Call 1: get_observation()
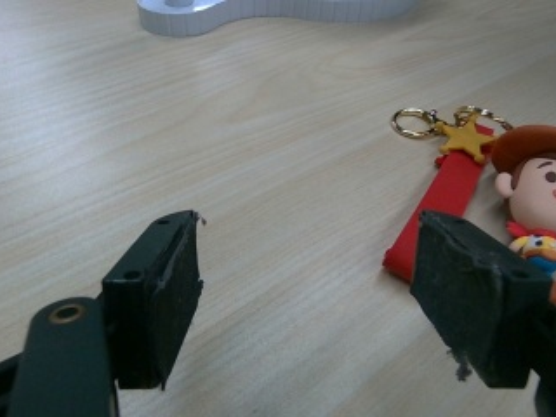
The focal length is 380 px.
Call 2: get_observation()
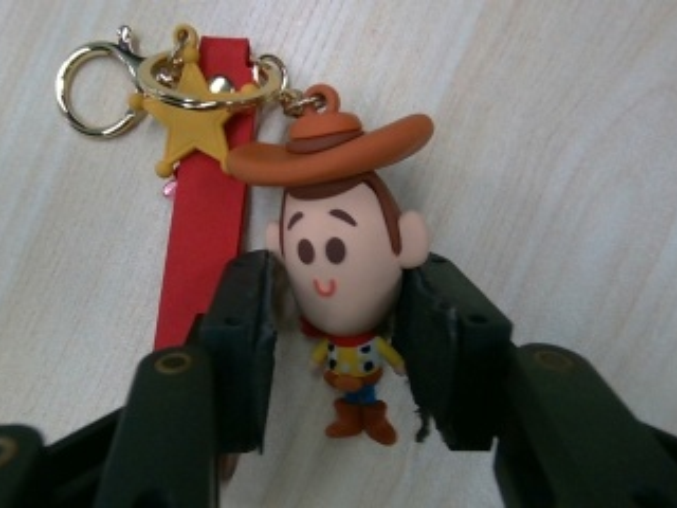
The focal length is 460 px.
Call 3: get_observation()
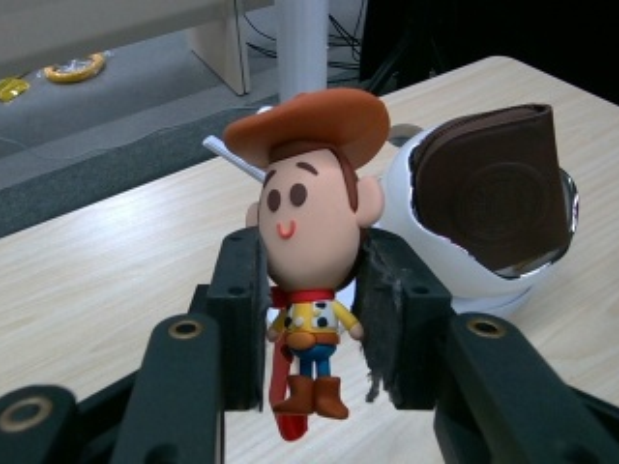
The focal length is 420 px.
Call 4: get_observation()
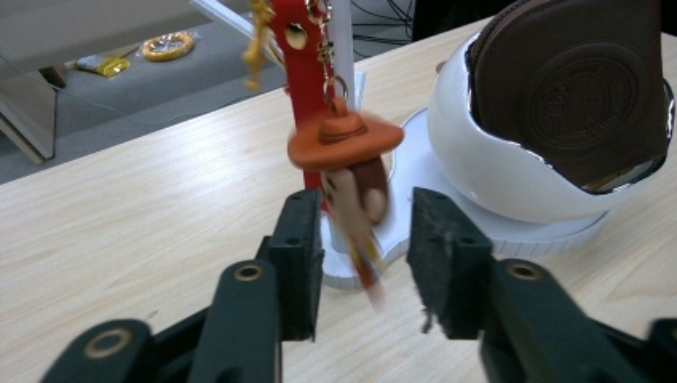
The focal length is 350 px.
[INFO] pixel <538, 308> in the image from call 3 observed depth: 0.342 meters
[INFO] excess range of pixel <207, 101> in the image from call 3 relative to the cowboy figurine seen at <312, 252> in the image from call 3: 1.695 meters
